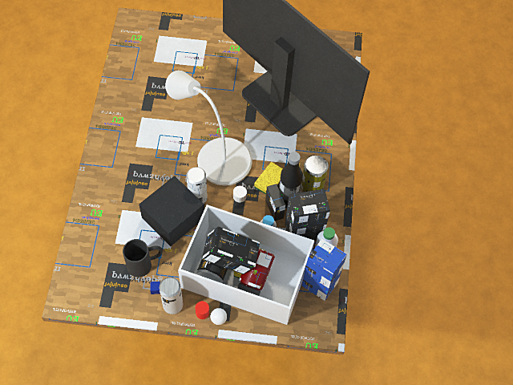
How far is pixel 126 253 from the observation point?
2.09 metres

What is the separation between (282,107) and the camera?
2.38 metres

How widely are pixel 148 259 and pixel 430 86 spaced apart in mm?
1750

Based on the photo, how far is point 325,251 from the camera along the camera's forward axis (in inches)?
77.82

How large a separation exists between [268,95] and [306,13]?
124.0 centimetres

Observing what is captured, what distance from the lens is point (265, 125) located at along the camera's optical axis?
93.43 inches

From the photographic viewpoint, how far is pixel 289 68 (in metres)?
2.22

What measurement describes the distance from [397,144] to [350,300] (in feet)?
2.32

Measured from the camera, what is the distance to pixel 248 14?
2.25 metres

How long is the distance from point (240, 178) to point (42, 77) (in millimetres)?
1423

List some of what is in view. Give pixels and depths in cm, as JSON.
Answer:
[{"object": "monitor", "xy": [296, 67], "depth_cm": 222.2}, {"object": "can", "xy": [171, 295], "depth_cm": 196.7}]

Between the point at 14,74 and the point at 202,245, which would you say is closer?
the point at 202,245

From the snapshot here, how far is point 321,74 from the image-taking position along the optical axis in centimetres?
213.5

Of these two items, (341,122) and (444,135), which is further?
(444,135)

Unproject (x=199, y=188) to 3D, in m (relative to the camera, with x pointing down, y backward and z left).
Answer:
(-0.012, -2.146, 0.153)

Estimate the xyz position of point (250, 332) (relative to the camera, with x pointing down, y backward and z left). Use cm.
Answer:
(36.4, -206.6, 1.6)

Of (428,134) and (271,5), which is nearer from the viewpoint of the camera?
(271,5)

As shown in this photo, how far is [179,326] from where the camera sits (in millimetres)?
2068
